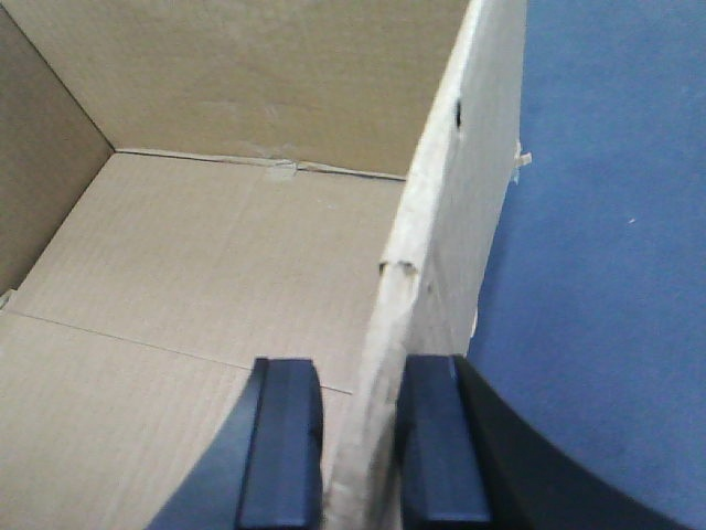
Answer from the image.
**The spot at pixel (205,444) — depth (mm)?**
That's 280 millimeters.

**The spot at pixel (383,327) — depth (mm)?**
That's 101 millimeters.

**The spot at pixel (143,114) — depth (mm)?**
That's 388 millimeters.

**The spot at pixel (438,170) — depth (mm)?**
That's 112 millimeters.

